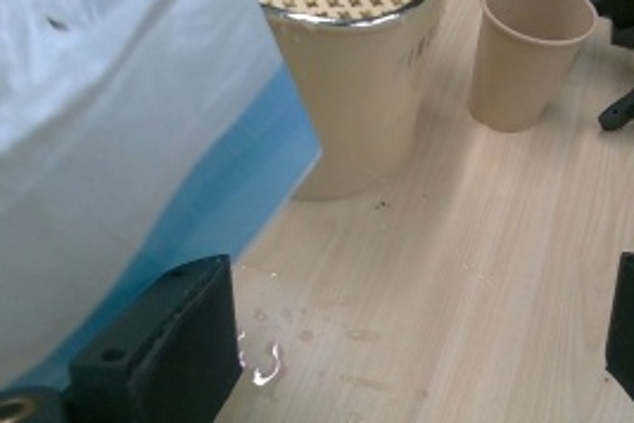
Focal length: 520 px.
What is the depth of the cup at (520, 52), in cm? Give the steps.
Real size ≈ 6.0 cm
Edge pixels: (479, 32), (564, 74)
Size in the image = √((564 - 479)² + (74 - 32)²) = 95 px
Distance = focal length · real size / size in the image = 520 · 6.0 / 95 = 32.8 cm
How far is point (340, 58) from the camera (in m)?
0.229
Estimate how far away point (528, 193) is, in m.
0.341
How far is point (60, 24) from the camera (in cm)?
6.8
